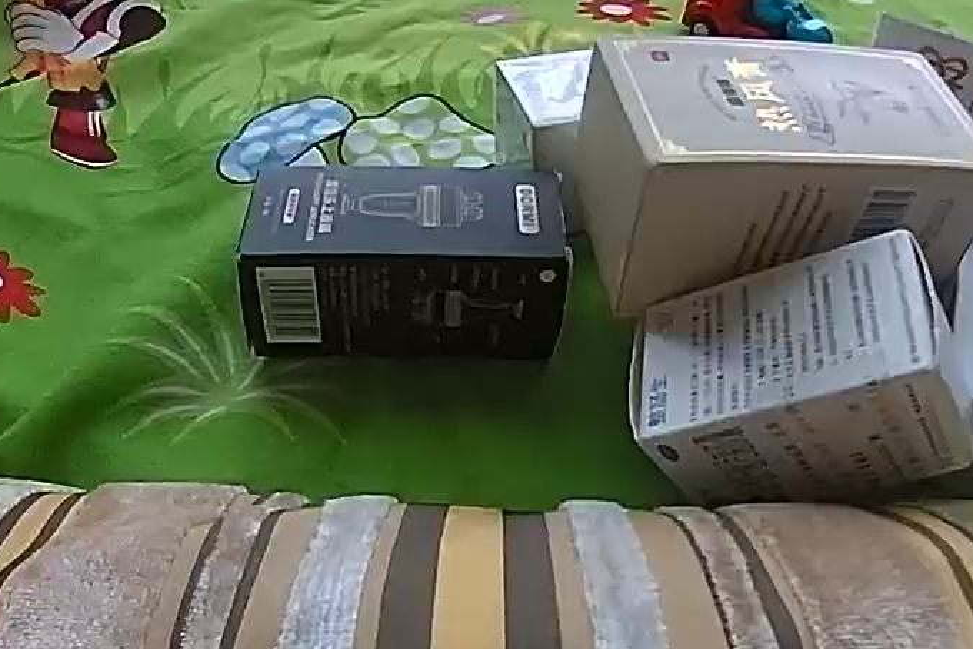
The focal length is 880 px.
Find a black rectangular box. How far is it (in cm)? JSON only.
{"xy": [402, 265], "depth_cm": 21.1}
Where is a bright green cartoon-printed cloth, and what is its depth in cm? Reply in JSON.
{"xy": [6, 348], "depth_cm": 22.2}
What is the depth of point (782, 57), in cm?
19.9
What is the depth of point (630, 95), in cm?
18.4
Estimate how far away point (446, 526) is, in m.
0.153
